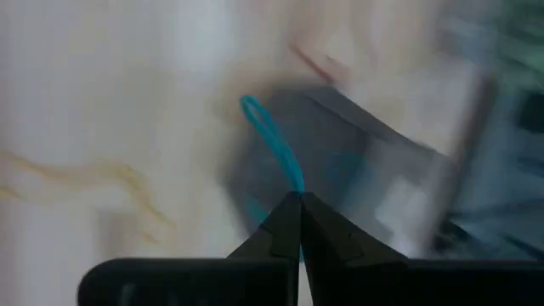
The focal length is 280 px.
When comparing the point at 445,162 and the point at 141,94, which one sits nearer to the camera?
the point at 141,94

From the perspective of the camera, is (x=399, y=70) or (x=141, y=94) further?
(x=399, y=70)

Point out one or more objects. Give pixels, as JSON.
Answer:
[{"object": "teal rubber band", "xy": [272, 145]}]

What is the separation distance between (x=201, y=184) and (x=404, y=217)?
33.9 cm

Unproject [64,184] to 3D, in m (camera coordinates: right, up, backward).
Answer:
(-0.158, -0.023, -0.207)

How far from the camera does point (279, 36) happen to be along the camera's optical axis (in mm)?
250

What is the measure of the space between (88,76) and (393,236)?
1.482ft

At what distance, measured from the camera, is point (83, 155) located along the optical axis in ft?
0.681

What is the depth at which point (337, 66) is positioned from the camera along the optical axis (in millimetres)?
290

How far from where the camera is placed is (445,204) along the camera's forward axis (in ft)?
1.549

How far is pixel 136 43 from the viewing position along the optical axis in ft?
0.658

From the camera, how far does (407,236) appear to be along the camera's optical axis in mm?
466

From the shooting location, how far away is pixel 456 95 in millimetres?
403

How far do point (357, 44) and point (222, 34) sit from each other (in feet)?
0.485

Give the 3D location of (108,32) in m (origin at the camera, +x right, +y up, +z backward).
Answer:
(-0.115, 0.085, -0.191)

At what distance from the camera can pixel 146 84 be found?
0.697 feet

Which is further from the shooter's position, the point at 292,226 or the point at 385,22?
the point at 385,22
